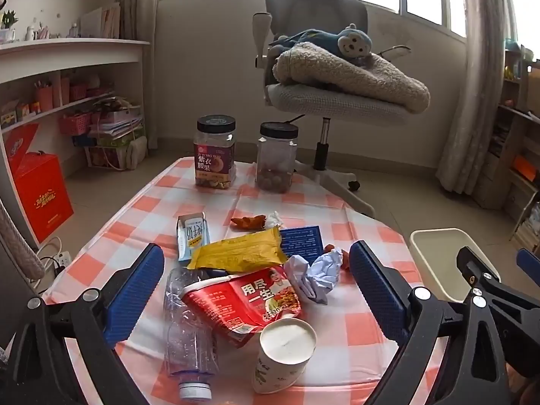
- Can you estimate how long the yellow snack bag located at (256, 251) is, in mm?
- 128 mm
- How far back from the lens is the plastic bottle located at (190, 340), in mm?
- 199 mm
